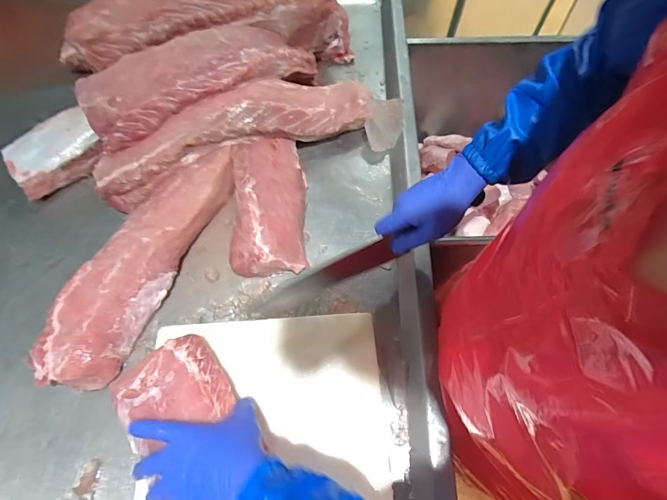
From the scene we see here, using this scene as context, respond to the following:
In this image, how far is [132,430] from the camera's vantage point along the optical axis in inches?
16.87

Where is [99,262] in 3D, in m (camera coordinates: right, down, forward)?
(-0.341, 0.018, 0.545)

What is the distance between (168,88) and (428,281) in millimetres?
512

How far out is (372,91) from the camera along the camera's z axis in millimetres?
761

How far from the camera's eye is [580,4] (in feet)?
4.828

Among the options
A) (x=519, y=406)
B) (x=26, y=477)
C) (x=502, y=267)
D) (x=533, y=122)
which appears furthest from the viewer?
(x=26, y=477)

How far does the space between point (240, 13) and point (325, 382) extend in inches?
24.24

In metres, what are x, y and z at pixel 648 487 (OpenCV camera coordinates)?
(0.140, 0.106, 0.166)

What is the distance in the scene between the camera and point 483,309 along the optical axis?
0.335 metres

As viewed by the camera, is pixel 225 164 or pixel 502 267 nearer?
pixel 502 267

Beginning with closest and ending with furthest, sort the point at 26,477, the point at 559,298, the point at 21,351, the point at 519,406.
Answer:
the point at 559,298
the point at 519,406
the point at 26,477
the point at 21,351

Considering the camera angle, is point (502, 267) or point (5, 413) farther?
point (5, 413)

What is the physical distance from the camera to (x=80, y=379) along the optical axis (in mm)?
490

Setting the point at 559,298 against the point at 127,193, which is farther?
the point at 127,193

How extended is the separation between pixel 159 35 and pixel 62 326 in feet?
1.561

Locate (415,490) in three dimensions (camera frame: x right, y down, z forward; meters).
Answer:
(0.104, 0.303, 0.471)

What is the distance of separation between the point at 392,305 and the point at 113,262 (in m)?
0.416

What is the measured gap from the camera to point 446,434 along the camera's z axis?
47.3cm

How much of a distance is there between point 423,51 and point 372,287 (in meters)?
0.830

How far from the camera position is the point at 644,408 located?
6.57 inches

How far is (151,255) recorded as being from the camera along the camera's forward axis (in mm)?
545

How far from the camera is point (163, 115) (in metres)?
0.610
